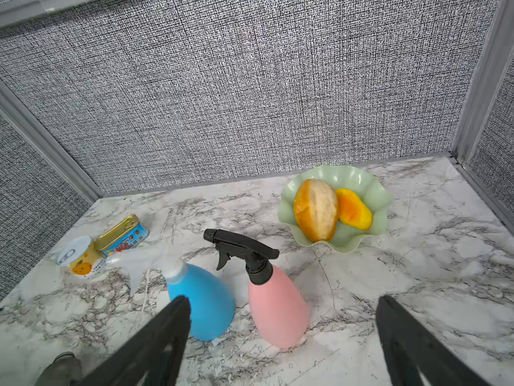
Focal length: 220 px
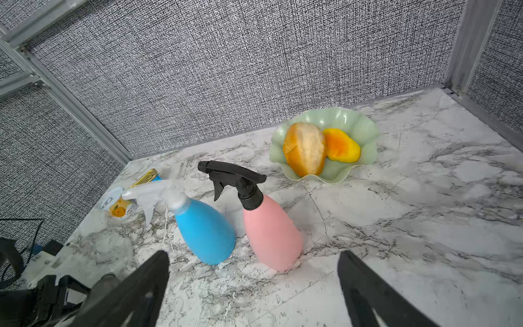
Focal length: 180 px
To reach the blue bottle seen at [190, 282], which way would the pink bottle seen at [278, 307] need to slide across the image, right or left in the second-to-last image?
Left
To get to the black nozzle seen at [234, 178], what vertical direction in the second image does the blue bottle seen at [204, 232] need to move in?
Up
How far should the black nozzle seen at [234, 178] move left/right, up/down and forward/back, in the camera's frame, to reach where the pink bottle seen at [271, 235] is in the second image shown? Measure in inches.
Right: 2.0 inches / down: 3.1 inches / forward: 1.1 inches
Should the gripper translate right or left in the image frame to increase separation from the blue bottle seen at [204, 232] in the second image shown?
Right
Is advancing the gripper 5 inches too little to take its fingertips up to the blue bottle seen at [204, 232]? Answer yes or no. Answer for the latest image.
Yes
